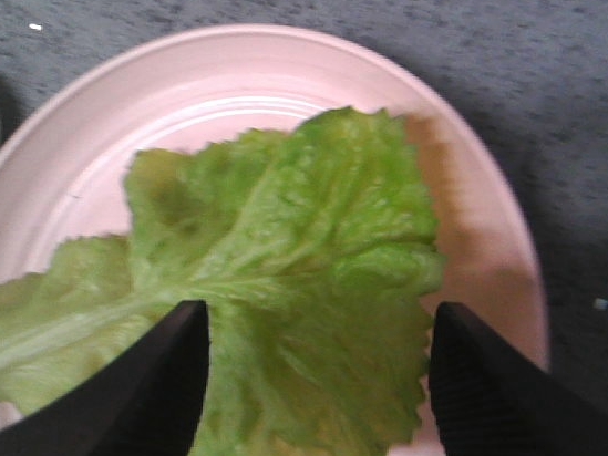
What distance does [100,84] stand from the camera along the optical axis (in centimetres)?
19.5

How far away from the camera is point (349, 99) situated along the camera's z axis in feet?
0.577

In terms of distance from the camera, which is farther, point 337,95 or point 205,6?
point 205,6

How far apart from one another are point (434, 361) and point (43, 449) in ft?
0.260

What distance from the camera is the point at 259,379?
0.470ft

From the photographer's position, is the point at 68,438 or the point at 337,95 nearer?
the point at 68,438

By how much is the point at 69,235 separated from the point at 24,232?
0.048 feet

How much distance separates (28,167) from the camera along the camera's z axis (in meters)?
0.199

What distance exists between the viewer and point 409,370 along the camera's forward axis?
0.143 metres

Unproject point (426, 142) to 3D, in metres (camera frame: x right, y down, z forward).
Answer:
(0.037, -0.026, 0.164)

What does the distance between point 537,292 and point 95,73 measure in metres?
0.160

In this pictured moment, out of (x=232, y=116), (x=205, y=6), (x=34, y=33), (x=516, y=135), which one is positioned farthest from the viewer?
(x=34, y=33)

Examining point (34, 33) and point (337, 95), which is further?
point (34, 33)

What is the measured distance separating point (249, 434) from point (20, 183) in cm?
12.4

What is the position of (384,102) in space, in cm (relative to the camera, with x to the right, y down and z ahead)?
(2.5, -3.9, 17.0)

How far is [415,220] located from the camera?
149mm

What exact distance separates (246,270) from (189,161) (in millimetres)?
53

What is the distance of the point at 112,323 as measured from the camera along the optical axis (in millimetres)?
168

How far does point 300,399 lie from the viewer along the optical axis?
0.141m

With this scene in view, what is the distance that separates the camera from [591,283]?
0.162 m

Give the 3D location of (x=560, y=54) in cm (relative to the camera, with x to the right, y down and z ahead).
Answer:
(8.5, -5.7, 17.7)

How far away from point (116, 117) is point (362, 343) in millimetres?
121

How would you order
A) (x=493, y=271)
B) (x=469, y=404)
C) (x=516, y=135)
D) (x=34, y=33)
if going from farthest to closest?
(x=34, y=33), (x=516, y=135), (x=493, y=271), (x=469, y=404)
